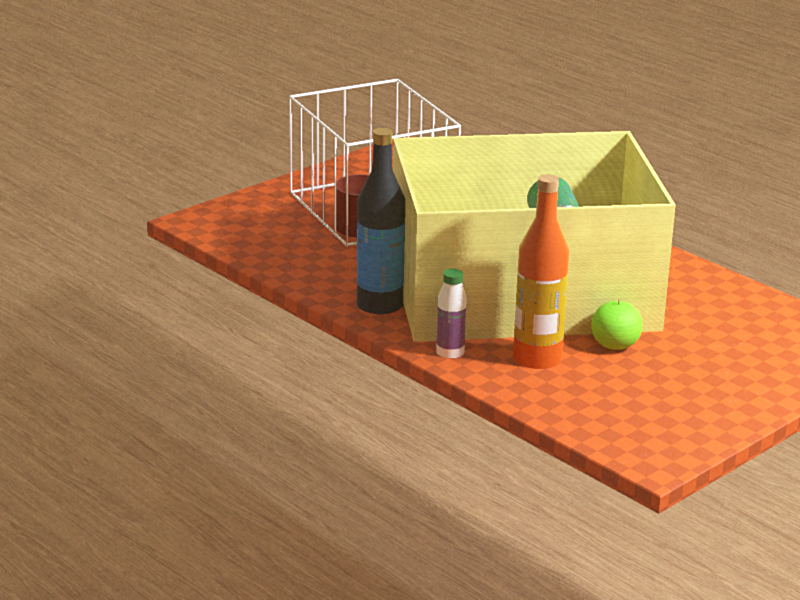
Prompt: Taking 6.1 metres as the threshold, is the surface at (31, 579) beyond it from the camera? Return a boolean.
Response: False

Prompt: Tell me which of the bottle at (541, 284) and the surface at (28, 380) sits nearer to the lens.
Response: The bottle at (541, 284)

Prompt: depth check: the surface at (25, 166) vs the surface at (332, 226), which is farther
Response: The surface at (25, 166)

